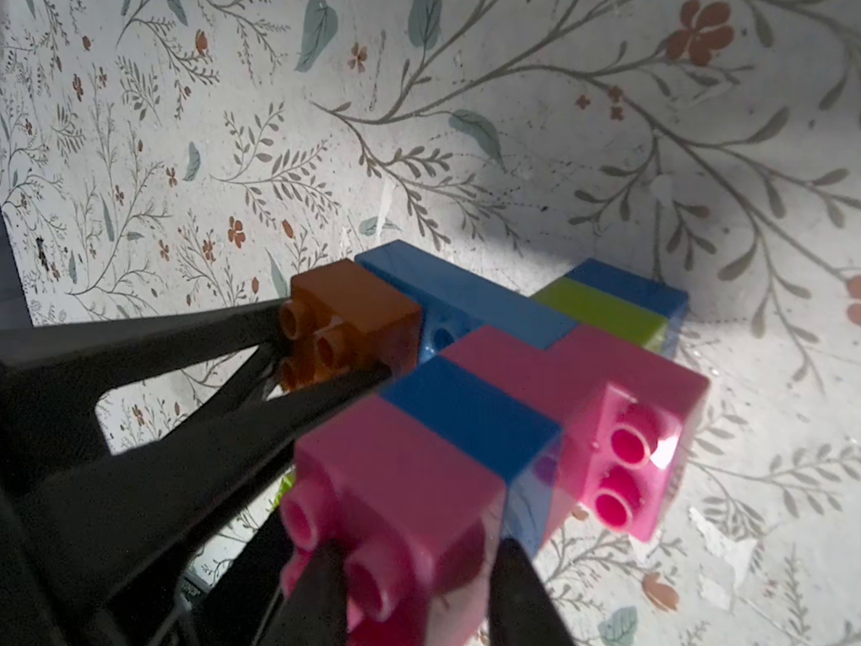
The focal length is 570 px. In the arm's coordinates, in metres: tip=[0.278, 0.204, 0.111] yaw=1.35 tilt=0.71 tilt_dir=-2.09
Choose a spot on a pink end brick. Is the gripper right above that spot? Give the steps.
Pink end brick: pixel (393, 475)
Spot straight below the gripper: (431, 568)
Error right in the picture ≈ -0.006 m
Error up in the picture ≈ 0.016 m
Picture right, in the arm's axes = (cos(yaw), sin(yaw)) = (cos(1.35), sin(1.35)) = (0.219, 0.976)
Picture up, in the arm's axes = (-sin(yaw), cos(yaw)) = (-0.976, 0.219)
Move = error right × picture right + error up × picture up = -0.006 × (0.219, 0.976) + 0.016 × (-0.976, 0.219) = (-0.017, -0.002) m
Goal = tip + move = (0.278, 0.204) + (-0.017, -0.002) = (0.261, 0.202) m
Distance to move = √((-0.017)² + (-0.002)²) = 0.017 m
Lined up (within 0.02 m)? 0.017 < 0.02, so yes
